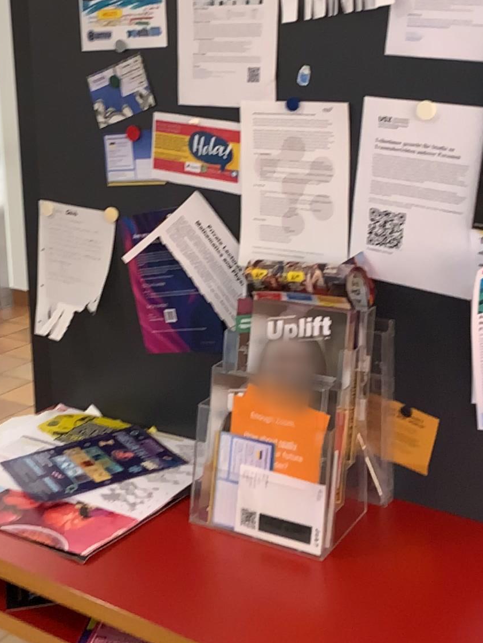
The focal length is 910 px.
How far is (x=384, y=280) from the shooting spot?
152 cm

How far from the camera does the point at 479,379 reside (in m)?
1.46

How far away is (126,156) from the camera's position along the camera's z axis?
176 centimetres

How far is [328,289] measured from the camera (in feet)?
4.93

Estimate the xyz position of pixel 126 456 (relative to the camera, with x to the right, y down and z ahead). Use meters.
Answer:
(-0.21, 0.25, 1.74)

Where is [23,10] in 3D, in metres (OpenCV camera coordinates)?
(-0.45, -0.64, 1.81)

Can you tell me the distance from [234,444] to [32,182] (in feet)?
2.45

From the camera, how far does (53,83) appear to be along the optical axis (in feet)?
5.93

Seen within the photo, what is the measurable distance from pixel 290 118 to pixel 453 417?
562 mm

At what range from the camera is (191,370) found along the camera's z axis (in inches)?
70.5

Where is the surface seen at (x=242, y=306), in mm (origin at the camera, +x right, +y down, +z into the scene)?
(2, -26, 1589)

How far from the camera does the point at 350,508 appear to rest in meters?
1.54

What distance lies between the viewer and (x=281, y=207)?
62.9 inches

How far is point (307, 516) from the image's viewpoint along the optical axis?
1447mm

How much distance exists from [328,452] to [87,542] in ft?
1.31

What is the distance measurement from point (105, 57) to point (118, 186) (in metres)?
0.25
